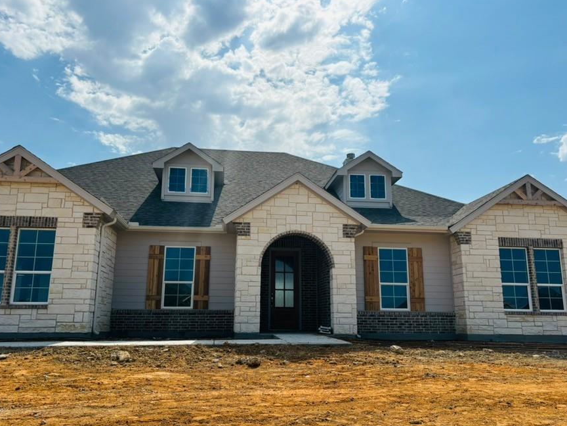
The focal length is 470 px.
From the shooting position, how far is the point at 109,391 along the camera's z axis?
650 cm

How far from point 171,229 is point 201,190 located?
8.38ft

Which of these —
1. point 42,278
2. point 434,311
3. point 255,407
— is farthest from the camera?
point 434,311

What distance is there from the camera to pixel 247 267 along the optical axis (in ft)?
41.9

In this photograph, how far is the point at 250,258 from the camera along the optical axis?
42.1 feet

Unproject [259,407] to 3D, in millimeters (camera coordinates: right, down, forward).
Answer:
(-299, 2423, 5805)

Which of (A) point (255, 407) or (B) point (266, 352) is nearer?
(A) point (255, 407)

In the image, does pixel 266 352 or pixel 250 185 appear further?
pixel 250 185

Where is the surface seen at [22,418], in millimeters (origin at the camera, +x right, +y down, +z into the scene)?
(-2975, 2339, 5261)

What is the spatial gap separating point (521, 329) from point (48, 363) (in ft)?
41.2

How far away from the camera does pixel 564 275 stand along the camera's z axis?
14.4 meters

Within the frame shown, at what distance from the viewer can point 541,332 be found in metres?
13.9

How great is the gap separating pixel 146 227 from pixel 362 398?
8.95m

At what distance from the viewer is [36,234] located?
1213 centimetres

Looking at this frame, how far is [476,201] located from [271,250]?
7.07 m

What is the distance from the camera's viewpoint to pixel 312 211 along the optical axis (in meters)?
13.5

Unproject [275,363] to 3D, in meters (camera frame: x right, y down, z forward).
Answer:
(-0.14, 2.82, 8.78)

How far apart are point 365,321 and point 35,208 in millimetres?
9645

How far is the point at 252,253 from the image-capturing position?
1289 centimetres

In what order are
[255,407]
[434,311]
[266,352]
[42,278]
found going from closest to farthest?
[255,407] → [266,352] → [42,278] → [434,311]

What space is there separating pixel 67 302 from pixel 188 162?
6.09 m

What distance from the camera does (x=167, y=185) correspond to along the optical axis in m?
15.6

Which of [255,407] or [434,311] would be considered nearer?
[255,407]
